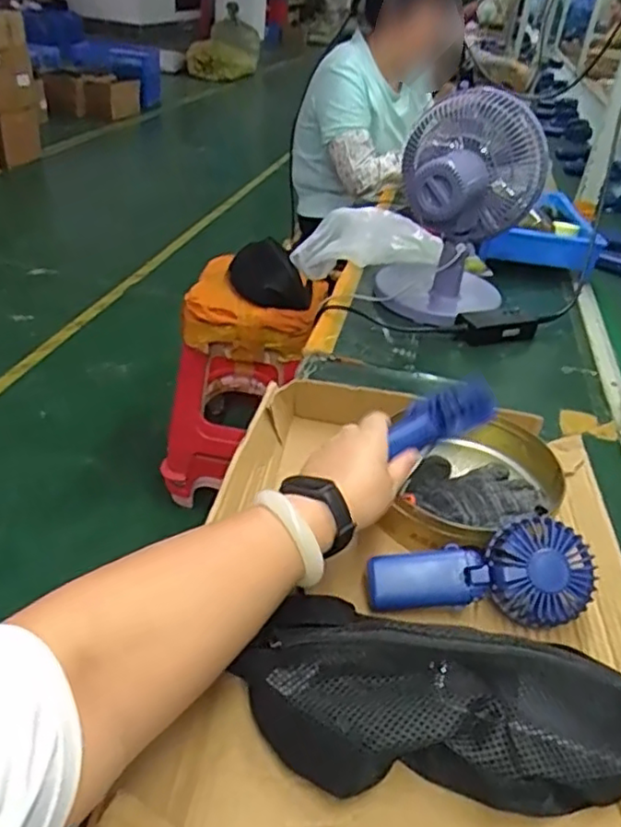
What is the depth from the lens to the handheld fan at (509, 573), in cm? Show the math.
Edges: (367, 561), (595, 586)
Physical size parallel to the image plane ≈ 19.0 cm
Size in the image = √((595 − 367)² + (586 − 561)²) = 229 px
Focal length ≈ 650 px
Depth = focal length × physical size ÷ size in the image = 650 × 19.0 ÷ 229 = 53.9 cm
